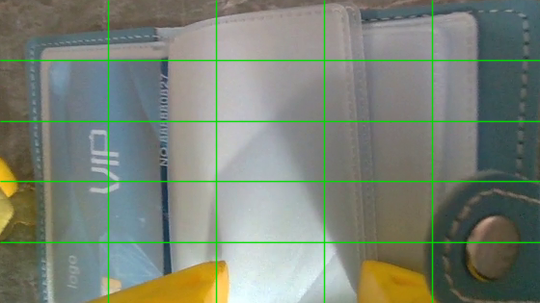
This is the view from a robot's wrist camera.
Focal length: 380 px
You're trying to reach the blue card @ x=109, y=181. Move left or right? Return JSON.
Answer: {"answer": "left"}
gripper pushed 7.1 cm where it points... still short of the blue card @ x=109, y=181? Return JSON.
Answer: {"answer": false}
